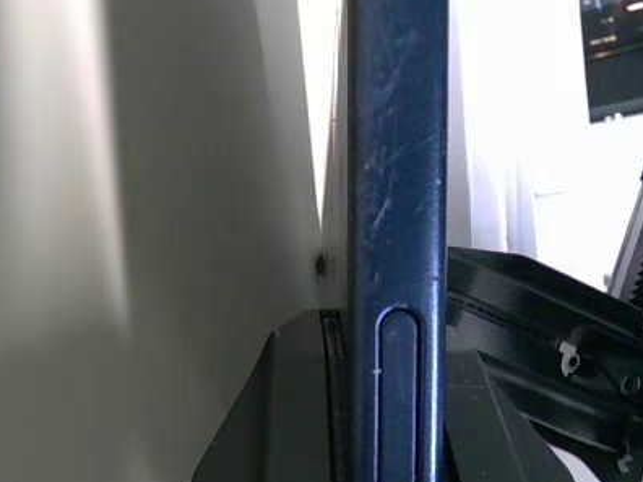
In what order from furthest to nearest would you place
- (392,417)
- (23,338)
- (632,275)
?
(632,275) → (23,338) → (392,417)

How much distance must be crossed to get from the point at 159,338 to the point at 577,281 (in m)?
0.088

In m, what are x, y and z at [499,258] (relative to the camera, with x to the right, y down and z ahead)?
(0.036, 0.004, 0.129)

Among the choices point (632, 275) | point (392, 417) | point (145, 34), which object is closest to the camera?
point (392, 417)

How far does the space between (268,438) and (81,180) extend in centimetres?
5.1

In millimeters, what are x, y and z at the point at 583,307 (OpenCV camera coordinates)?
(55, 14, 134)

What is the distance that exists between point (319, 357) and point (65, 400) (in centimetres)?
3.7

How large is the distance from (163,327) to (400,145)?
0.190 feet

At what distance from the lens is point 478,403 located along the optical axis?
72 mm

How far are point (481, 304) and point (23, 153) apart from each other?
8.7cm

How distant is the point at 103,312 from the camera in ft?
0.305

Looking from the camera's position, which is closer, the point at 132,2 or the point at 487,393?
the point at 487,393

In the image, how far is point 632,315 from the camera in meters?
0.138

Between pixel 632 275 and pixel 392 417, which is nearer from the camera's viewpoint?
pixel 392 417

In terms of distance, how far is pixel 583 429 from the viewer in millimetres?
133

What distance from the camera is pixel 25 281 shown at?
0.084 m

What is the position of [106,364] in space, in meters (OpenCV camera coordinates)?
(-0.032, 0.018, 0.092)

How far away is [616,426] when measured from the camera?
133mm

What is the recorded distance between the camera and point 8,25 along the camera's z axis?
0.087 metres

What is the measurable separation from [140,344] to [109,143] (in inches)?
1.26

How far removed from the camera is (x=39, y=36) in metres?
0.091

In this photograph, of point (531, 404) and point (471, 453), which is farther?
point (531, 404)

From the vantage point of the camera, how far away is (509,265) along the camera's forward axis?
0.426ft
